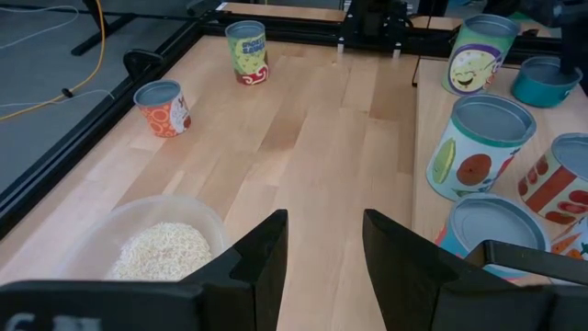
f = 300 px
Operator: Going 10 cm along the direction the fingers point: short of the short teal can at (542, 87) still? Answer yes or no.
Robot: Yes.
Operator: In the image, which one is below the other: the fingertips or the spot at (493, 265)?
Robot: The spot at (493, 265).
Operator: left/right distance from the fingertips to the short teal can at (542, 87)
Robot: Right: 29.9 cm.
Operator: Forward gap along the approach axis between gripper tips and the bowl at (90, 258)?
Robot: Around 13.9 cm.
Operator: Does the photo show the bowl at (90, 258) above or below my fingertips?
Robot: Below.
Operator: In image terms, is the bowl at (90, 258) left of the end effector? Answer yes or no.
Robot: Yes.
